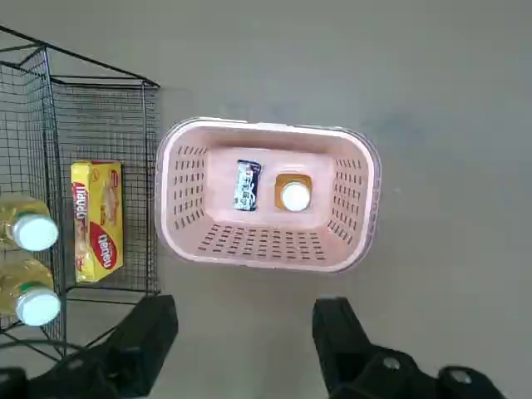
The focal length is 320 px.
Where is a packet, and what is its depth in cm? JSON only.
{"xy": [245, 184], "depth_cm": 57.6}
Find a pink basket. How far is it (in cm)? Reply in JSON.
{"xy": [266, 249], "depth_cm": 50.2}
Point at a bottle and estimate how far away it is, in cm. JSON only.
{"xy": [294, 196], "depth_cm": 43.6}
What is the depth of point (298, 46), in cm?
56.4
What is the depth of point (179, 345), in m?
0.649
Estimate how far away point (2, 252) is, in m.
0.435
